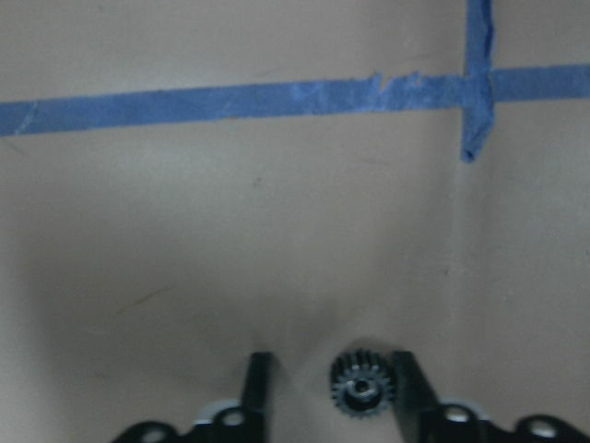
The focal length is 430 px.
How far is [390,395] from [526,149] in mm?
92

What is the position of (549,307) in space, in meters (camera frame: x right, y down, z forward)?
(0.087, 0.030, 0.147)

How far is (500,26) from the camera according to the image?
0.411 ft

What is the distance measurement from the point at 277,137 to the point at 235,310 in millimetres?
60

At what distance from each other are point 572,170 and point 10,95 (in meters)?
0.177

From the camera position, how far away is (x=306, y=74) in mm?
128

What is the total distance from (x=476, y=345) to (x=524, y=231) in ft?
0.143

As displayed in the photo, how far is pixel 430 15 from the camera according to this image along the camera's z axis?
12.4cm

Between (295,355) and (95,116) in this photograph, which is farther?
(295,355)

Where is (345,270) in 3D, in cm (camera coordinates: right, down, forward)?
(1.6, 1.7, 14.3)

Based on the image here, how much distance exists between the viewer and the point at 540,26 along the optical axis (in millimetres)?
125

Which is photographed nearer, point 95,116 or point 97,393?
point 95,116

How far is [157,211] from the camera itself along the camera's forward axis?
5.44 inches

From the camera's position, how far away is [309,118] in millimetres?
131

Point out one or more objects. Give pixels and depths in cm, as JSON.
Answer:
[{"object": "tabletop", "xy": [277, 232], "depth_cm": 14.0}, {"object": "gear", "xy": [361, 384], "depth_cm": 14.6}]

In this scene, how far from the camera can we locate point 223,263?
143mm

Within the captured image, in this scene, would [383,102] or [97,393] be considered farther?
[97,393]

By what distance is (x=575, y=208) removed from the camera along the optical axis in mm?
139
